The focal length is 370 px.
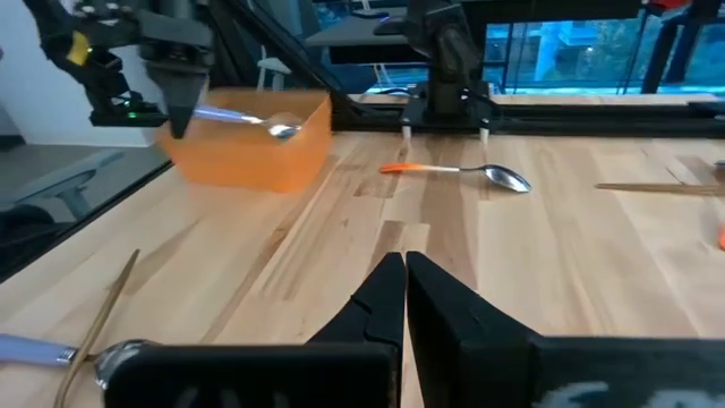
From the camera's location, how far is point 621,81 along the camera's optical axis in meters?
2.665

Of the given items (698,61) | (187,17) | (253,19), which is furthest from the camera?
(698,61)

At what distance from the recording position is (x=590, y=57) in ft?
9.111

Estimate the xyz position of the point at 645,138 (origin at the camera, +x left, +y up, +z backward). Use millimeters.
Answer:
(-356, 84, -471)

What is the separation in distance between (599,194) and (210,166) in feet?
1.390

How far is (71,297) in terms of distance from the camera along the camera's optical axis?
30.1 cm

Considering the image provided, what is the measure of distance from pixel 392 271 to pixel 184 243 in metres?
0.324

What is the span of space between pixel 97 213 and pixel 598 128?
62.5 centimetres

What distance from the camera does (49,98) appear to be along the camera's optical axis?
256.7 centimetres

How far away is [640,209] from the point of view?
1.140 feet

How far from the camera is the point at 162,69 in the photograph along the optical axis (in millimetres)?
354

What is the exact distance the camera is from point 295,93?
1.612 feet

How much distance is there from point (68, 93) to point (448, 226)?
317.9cm

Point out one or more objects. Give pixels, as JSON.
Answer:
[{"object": "blue-purple handle", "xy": [245, 119]}]

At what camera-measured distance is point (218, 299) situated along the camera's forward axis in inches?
11.36

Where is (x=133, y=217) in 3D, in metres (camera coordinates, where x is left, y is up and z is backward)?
(0.260, -0.014, -0.399)

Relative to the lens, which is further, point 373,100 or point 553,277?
point 373,100

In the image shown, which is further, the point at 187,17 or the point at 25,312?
the point at 187,17
